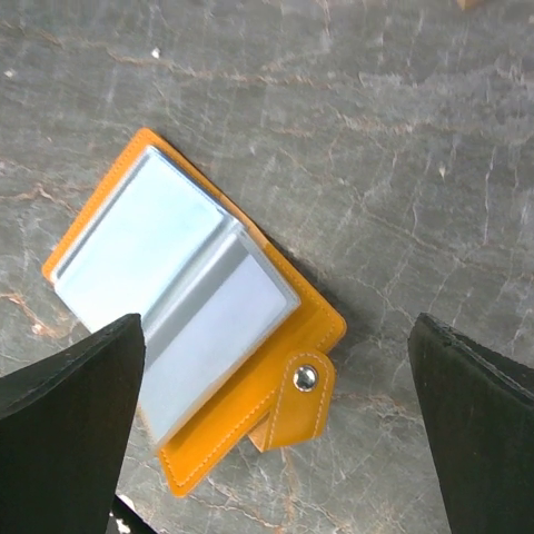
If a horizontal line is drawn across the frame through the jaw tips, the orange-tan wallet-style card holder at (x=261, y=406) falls below it.
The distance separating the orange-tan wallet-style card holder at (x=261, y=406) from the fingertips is 60 millimeters.
